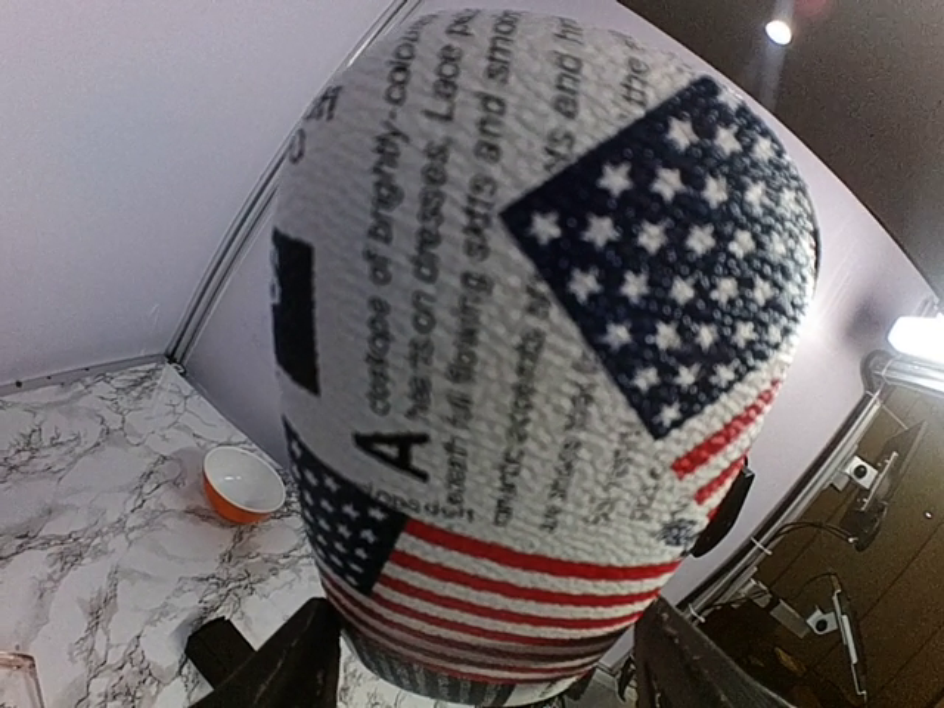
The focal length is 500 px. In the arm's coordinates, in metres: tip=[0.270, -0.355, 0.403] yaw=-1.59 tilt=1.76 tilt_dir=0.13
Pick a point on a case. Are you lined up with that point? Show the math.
Case: pixel (545, 369)
Spot straight below the gripper: (445, 661)
Gap right in the picture: about -0.029 m, after correcting for the viewing angle (in raw pixels, the point is right of the landing spot)
Gap up in the picture: about -0.022 m, after correcting for the viewing angle (in raw pixels, the point is above the landing spot)
Picture right, in the arm's axes = (cos(yaw), sin(yaw)) = (cos(-1.59), sin(-1.59)) = (-0.019, -1.000)
Picture up, in the arm's axes = (-sin(yaw), cos(yaw)) = (1.000, -0.019)
Move = gap right * picture right + gap up * picture up = -0.029 * (-0.019, -1.000) + (-0.022) * (1.000, -0.019) = (-0.021, 0.029) m
Goal = tip + move = (0.270, -0.355) + (-0.021, 0.029) = (0.249, -0.326) m
Length of the move = sqrt((-0.021)^2 + 0.029^2) = 0.036 m
Lined up (within 0.02 m)? 0.036 >= 0.02, so no
